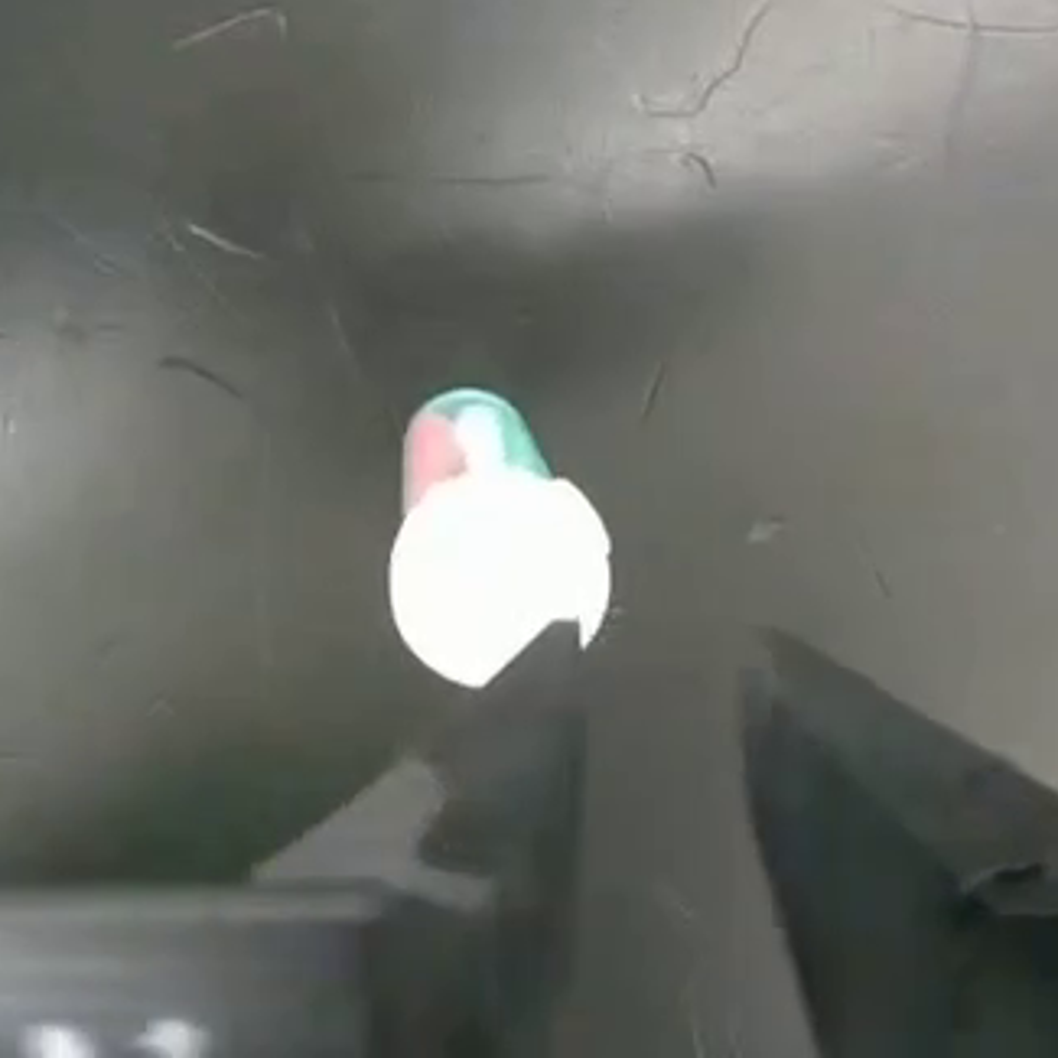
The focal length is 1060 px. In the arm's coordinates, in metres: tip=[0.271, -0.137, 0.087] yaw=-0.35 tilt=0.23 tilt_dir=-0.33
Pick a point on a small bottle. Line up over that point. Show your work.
Small bottle: pixel (502, 548)
Where the gripper would land: (531, 448)
Error right in the picture ~ -0.014 m
Error up in the picture ~ 0.006 m, ignoring height (the point only appears below the landing spot because of the viewpoint)
Picture right, in the arm's axes = (cos(yaw), sin(yaw)) = (cos(-0.35), sin(-0.35)) = (0.939, -0.343)
Picture up, in the arm's axes = (-sin(yaw), cos(yaw)) = (0.343, 0.939)
Move = error right * picture right + error up * picture up = -0.014 * (0.939, -0.343) + 0.006 * (0.343, 0.939) = (-0.011, 0.010) m
New position = tip + move = (0.271, -0.137) + (-0.011, 0.010) = (0.260, -0.127) m
Length of the move = sqrt((-0.011)**2 + 0.010**2) = 0.015 m
Already lined up (within 0.02 m)? 0.015 < 0.02, so yes
